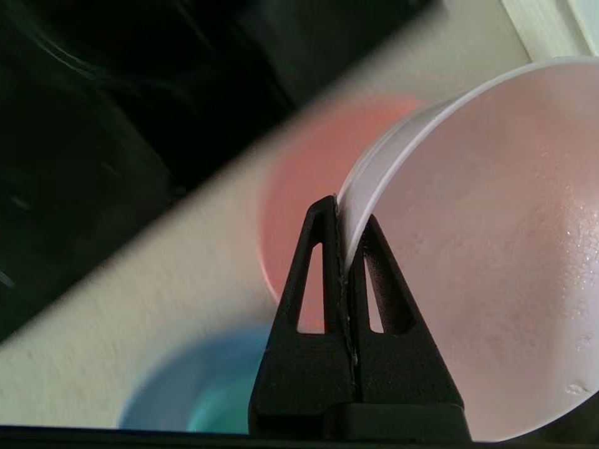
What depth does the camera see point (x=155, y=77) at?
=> about 0.286 meters
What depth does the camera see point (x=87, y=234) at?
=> about 0.286 meters
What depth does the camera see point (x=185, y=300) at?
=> about 0.311 meters
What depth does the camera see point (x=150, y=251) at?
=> about 0.299 meters
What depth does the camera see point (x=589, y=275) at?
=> about 0.185 meters
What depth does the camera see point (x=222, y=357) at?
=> about 0.324 meters
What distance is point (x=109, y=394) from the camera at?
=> about 0.304 meters
